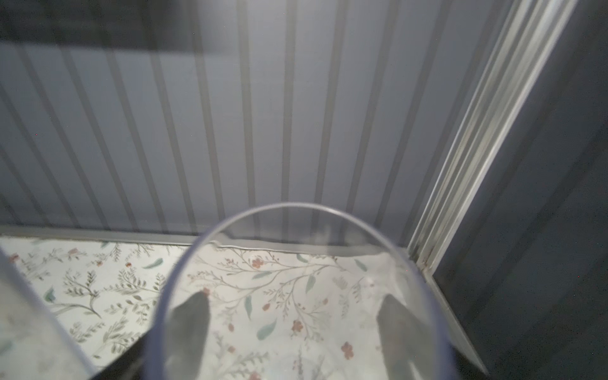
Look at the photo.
What distance separates point (347,142) from point (351,132)? In meters, please. Format: JSON
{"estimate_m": 0.014}
What's the distance to point (351,132) from the camera position? In meters, please. Format: JSON
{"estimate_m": 0.304}
What's the z-distance of point (439,106) from the camera? In meters, please. Format: JSON
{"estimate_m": 0.283}
Work out how far point (279,155) is from the camera's viewpoint. In meters, please. Format: JSON
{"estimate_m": 0.325}
Point (347,142) is how far from the camera? In meters, please. Format: JSON
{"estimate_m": 0.311}
Which has the lower depth value, point (370,134) or point (358,207)? Format: JSON
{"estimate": "point (370,134)"}
